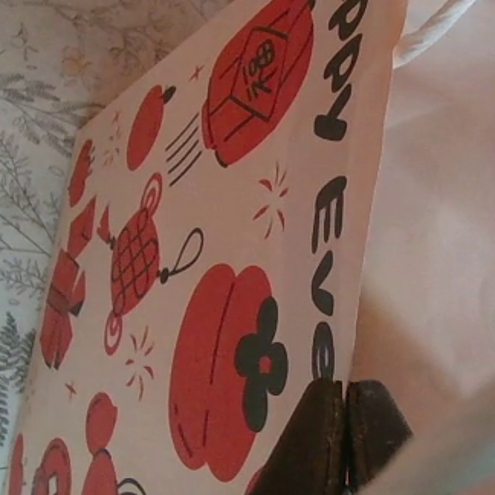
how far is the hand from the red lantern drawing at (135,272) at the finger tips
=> 13.1 centimeters.
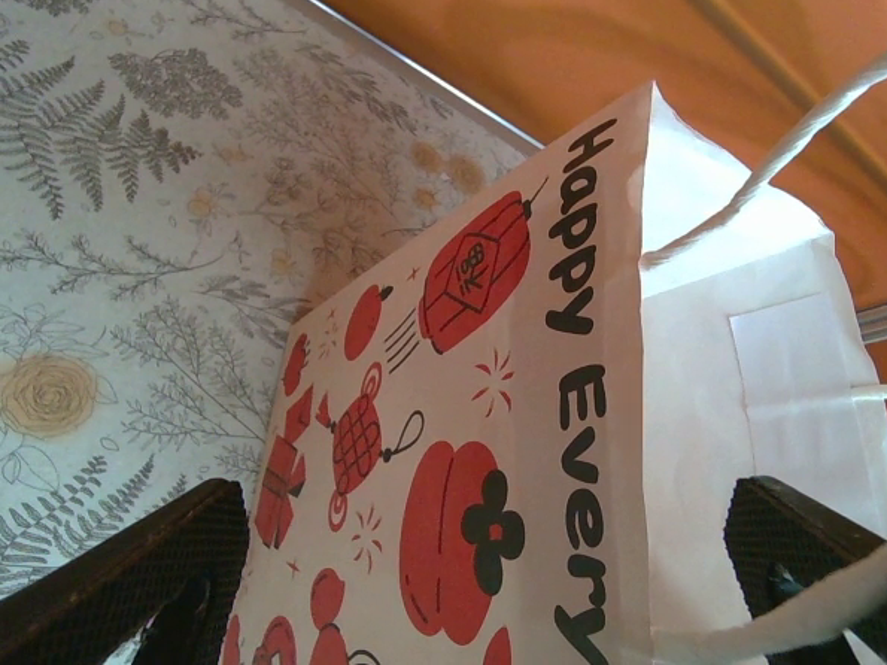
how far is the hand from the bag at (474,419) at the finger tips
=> 7.4 centimeters.
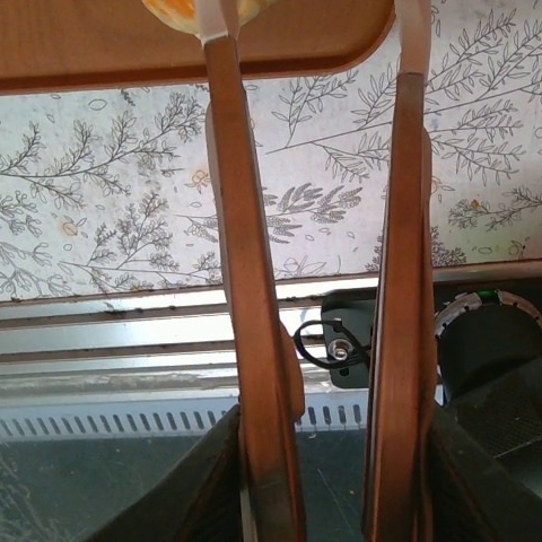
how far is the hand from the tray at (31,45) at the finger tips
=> 24.8 centimeters.
